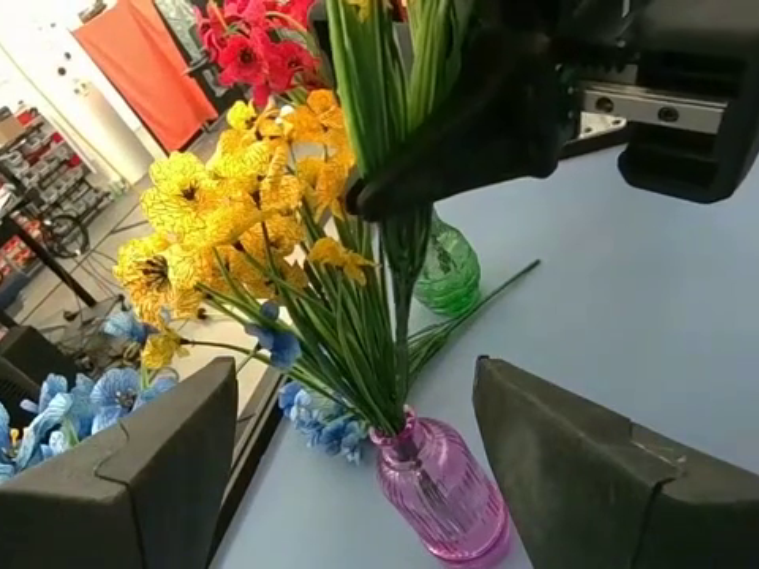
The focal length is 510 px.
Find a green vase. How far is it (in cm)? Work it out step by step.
Pixel: (445, 291)
Edges: (442, 315), (461, 233)
Apparent size = √((461 - 442)² + (315 - 233)²) = 84 px
Actual size ≈ 8.5 cm
Distance from the camera = focal length · actual size / apparent size = 510 · 8.5 / 84 = 51.6 cm
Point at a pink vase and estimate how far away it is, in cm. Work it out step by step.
Pixel: (438, 487)
Edges: (405, 518), (478, 465)
Apparent size = √((478 - 405)² + (518 - 465)²) = 90 px
Actual size ≈ 5.6 cm
Distance from the camera = focal length · actual size / apparent size = 510 · 5.6 / 90 = 31.7 cm
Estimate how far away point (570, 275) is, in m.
0.48
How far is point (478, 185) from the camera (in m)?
0.20
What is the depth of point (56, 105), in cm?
542.9
